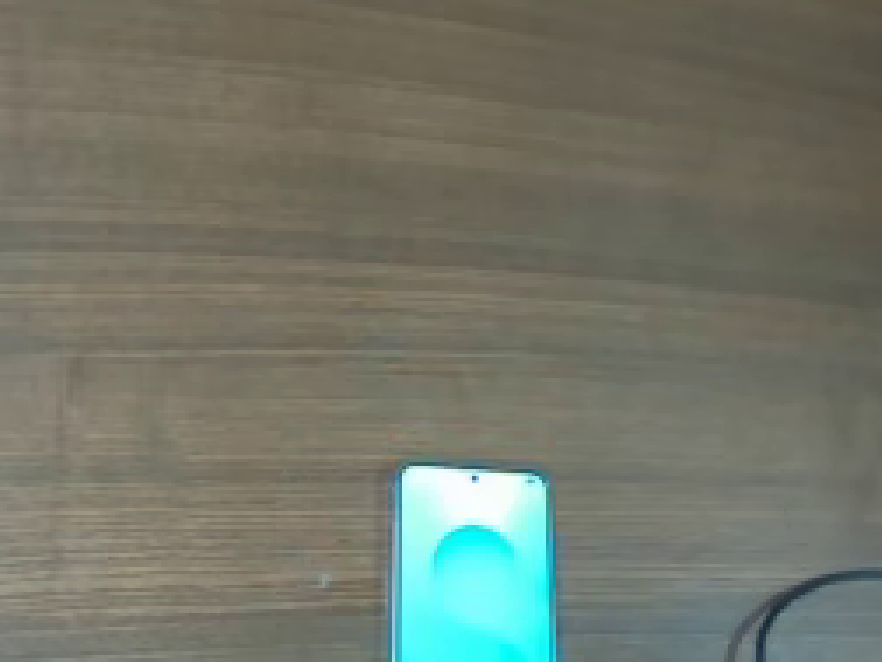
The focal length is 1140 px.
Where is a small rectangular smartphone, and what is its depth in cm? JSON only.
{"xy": [470, 565], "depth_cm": 48.3}
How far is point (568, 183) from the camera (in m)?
0.57
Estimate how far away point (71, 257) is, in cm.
47.2
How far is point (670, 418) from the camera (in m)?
0.55
